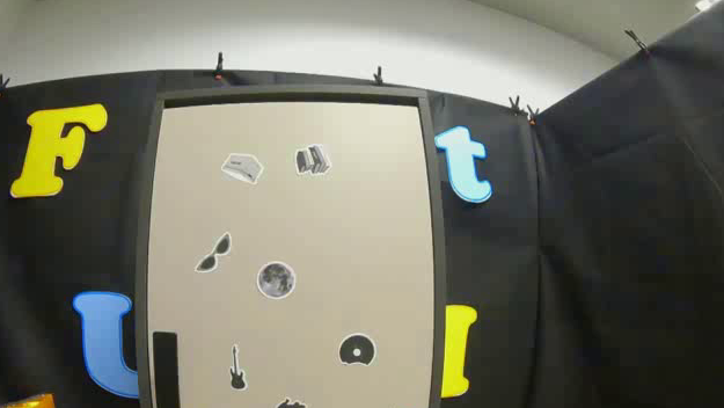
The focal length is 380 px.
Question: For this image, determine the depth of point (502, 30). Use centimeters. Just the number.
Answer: 164.3

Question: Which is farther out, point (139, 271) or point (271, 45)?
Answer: point (271, 45)

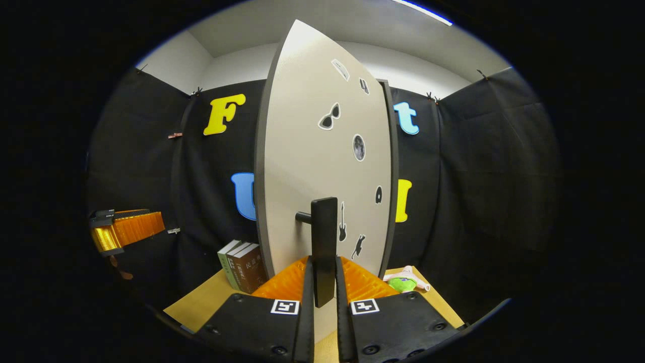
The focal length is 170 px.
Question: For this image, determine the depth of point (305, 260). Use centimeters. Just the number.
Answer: 13.5

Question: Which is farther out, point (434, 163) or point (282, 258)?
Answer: point (434, 163)

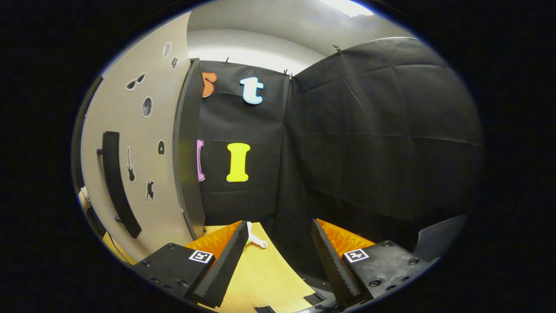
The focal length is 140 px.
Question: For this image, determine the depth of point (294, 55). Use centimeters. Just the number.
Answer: 104.7

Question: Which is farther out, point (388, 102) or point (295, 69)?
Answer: point (295, 69)

